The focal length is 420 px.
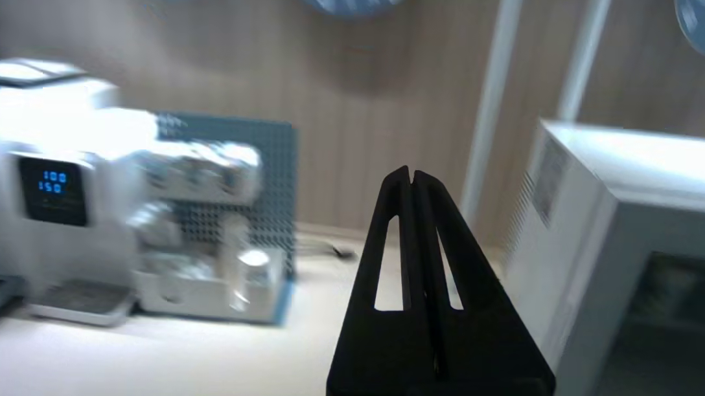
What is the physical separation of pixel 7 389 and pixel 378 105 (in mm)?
898

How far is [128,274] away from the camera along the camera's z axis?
2.974ft

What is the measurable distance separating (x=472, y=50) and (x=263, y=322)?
2.472ft

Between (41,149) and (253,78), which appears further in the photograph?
(253,78)

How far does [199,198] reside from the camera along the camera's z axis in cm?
81.7

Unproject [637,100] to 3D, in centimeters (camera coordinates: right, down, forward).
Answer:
(65.7, -22.5, 93.3)

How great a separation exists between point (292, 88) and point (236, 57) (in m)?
0.152

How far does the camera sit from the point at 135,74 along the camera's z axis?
111.5cm

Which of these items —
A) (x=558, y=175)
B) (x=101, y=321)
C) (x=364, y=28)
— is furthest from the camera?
(x=364, y=28)

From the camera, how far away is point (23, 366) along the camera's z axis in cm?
76.8

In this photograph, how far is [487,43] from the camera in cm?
93.0

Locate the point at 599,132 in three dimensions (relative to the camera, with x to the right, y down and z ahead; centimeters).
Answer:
(43.3, -11.5, 71.5)

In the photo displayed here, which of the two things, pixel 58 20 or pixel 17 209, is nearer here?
pixel 17 209

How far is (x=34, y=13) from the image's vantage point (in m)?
1.097

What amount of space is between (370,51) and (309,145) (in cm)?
29.2

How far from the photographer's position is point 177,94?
111.9 cm

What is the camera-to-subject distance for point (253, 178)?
2.741 ft

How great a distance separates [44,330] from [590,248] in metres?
0.978

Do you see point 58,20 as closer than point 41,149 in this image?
No

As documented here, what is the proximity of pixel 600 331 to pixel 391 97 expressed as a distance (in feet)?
2.260

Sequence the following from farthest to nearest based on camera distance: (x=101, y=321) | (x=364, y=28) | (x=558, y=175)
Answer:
(x=364, y=28) → (x=101, y=321) → (x=558, y=175)

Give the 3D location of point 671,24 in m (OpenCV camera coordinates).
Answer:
(0.676, -0.369, 0.854)

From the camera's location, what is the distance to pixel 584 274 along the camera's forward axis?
526mm
